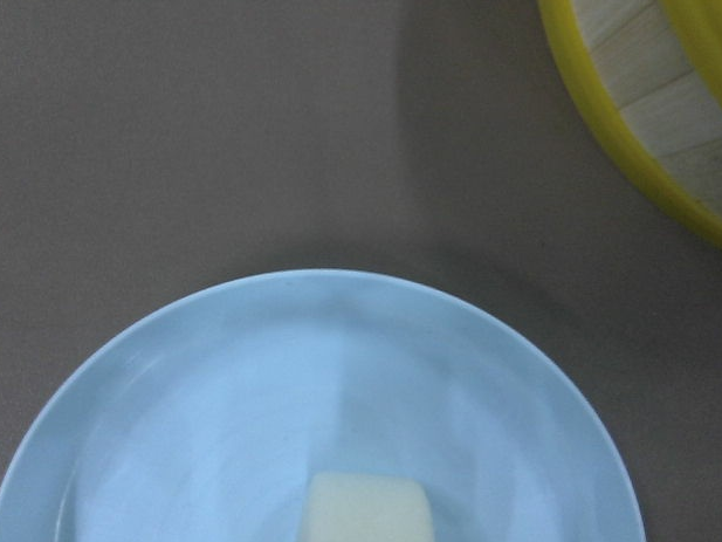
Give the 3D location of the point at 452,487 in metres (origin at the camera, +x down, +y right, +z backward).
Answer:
(0.067, 0.028, -0.167)

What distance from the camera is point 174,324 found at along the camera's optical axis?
0.15m

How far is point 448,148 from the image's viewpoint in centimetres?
17.1

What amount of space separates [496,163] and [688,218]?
0.194 feet

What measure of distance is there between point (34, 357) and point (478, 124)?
0.514 feet

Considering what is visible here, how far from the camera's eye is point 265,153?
0.556 ft

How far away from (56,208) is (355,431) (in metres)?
0.12

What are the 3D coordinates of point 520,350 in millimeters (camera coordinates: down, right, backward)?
(22, 45, -153)

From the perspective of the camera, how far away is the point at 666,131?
14.5cm

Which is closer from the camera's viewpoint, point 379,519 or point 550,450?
point 379,519

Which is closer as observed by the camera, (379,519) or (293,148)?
(379,519)

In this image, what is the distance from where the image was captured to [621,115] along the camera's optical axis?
0.15 metres

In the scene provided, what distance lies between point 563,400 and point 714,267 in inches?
2.83

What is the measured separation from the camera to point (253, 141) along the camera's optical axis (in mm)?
169

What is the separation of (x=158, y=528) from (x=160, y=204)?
99 millimetres

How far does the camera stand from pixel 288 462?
0.17 metres

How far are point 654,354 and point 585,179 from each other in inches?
2.38

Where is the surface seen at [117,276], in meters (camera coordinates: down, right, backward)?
(0.002, -0.076, -0.169)

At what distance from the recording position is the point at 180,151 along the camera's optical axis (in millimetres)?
168

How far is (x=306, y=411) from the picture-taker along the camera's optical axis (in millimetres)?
166
